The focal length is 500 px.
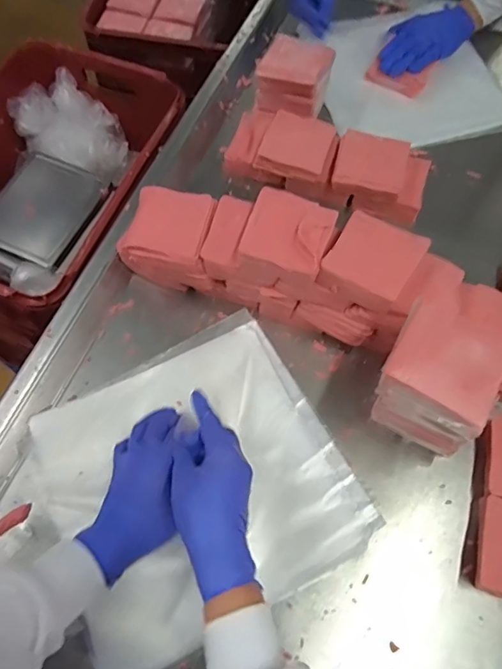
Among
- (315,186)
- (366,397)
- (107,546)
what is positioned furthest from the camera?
(315,186)

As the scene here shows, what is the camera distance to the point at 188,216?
58.9 cm

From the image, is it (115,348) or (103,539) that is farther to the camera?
(115,348)

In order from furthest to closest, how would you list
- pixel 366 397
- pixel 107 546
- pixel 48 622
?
pixel 366 397 > pixel 107 546 > pixel 48 622

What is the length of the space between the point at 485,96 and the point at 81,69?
0.75 metres

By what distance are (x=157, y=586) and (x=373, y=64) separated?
2.646ft

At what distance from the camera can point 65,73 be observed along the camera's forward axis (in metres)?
0.99

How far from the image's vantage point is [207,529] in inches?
15.84

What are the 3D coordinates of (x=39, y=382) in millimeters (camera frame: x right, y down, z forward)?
(-246, 56, 584)

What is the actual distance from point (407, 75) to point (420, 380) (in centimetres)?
61.9

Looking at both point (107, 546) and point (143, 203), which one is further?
point (143, 203)

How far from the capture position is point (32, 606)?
1.262 feet

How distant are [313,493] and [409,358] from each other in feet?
0.64

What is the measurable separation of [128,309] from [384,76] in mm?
564

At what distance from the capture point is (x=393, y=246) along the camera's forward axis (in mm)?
536

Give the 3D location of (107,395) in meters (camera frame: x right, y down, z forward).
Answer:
(-0.164, 0.070, 0.576)

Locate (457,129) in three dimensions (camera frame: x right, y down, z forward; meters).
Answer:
(0.332, -0.329, 0.809)

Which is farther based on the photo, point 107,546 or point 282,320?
point 282,320

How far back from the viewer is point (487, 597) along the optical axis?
50.1 centimetres

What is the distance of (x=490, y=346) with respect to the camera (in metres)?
0.44

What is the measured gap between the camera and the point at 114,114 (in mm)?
1026

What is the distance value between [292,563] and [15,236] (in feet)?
2.50

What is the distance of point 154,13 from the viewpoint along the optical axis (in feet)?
3.51
